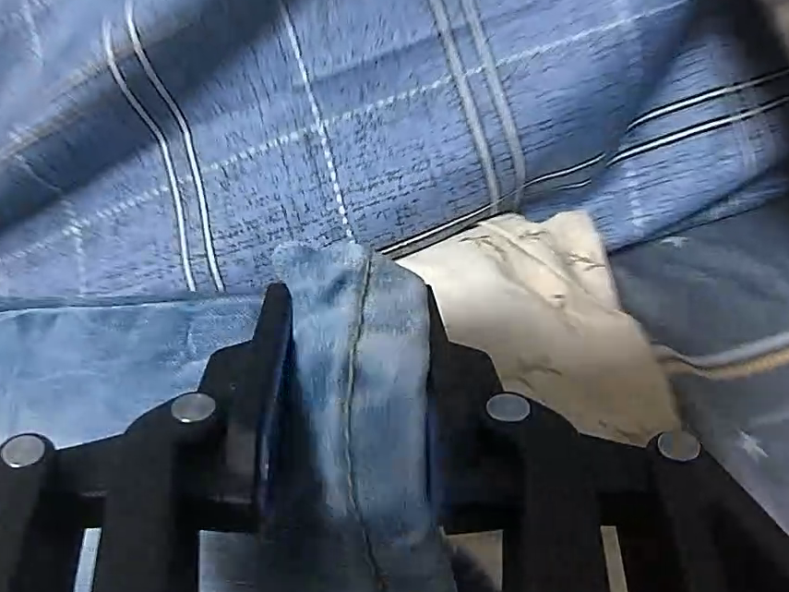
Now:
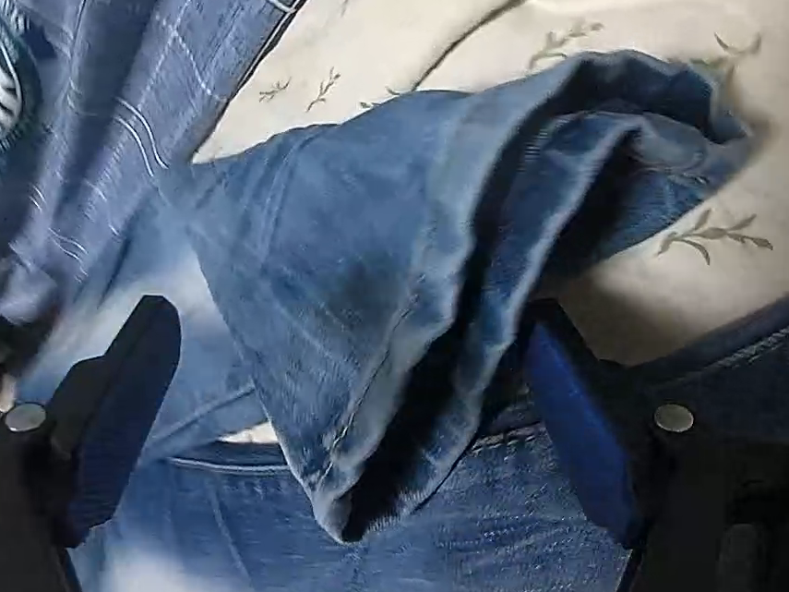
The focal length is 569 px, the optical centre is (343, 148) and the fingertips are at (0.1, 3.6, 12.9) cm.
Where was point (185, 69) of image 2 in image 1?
[70, 271]
